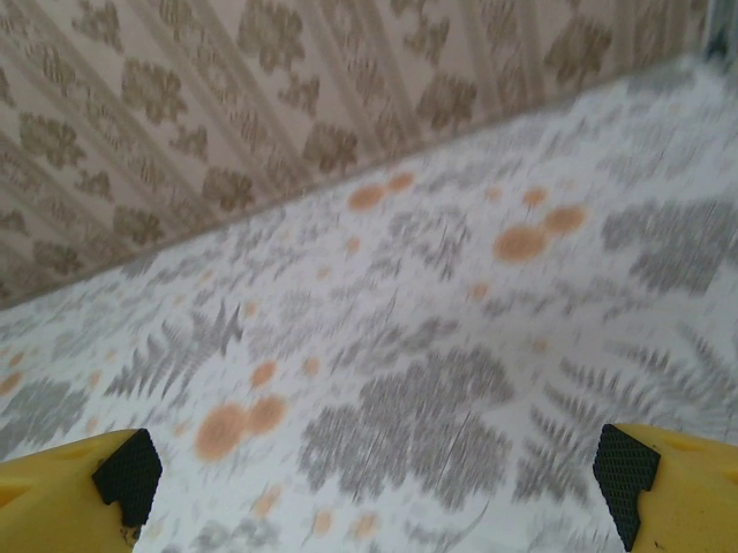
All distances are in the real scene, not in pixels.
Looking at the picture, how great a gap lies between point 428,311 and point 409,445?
0.345 feet

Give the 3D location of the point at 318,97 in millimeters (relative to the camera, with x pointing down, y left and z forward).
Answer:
(-192, 58, 482)

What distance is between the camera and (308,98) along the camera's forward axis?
1.583ft

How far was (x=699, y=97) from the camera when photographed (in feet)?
1.287

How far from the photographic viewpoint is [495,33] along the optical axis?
0.447 meters

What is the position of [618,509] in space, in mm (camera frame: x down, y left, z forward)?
(46, -48, 87)

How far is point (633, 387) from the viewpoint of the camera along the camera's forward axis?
263 millimetres

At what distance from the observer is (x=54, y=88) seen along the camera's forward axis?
46.0cm

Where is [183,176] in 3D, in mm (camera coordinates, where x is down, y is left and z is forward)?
(-120, 228, 543)

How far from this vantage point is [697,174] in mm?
342

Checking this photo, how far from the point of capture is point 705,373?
0.254 m

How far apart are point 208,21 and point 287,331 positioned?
11.94 inches

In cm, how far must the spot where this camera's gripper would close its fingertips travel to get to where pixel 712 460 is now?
5.8

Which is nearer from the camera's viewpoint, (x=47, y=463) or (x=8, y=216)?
(x=47, y=463)

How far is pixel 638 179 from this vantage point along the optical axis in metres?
0.360

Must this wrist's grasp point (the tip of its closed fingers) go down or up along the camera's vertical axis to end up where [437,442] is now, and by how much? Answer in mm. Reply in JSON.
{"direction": "down", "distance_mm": 71}

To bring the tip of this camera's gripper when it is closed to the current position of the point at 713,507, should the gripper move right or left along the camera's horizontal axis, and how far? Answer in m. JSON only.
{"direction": "right", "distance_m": 0.048}

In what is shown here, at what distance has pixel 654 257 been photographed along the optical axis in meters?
0.312

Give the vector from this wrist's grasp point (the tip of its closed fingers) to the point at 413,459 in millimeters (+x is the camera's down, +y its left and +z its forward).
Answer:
(81, -25, 193)

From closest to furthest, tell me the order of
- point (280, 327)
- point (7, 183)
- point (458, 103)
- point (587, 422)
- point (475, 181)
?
point (587, 422)
point (280, 327)
point (475, 181)
point (458, 103)
point (7, 183)

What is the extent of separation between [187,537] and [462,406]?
0.212 m

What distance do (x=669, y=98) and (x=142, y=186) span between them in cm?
57.3

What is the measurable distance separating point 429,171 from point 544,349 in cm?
23.9

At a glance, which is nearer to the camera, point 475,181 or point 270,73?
point 475,181

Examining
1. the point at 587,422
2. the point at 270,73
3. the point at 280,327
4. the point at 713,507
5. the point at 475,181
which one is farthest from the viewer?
the point at 270,73

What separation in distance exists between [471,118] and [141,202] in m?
0.417
